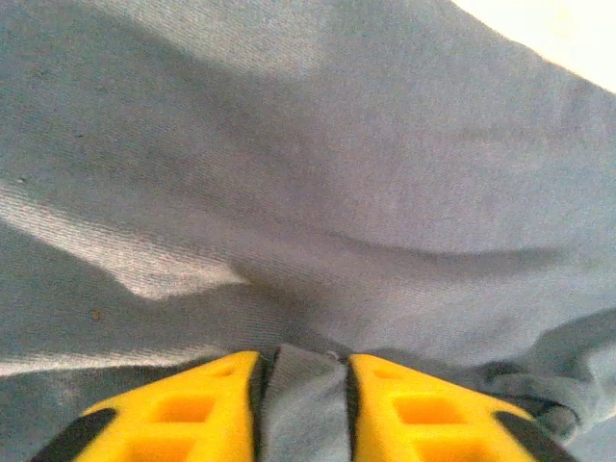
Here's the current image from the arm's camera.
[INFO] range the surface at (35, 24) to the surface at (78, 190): 1.6 inches.
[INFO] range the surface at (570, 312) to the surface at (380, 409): 5.3 inches.
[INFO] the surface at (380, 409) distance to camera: 2.6 inches.
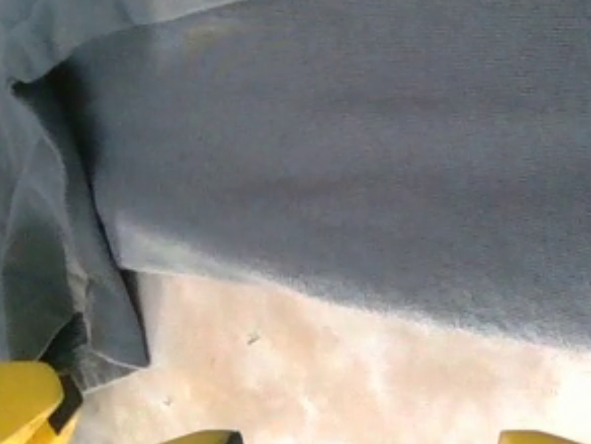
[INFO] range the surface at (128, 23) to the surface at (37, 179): 3.6 inches.
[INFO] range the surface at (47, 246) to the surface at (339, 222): 6.4 inches.
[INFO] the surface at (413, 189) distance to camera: 7.3 inches.
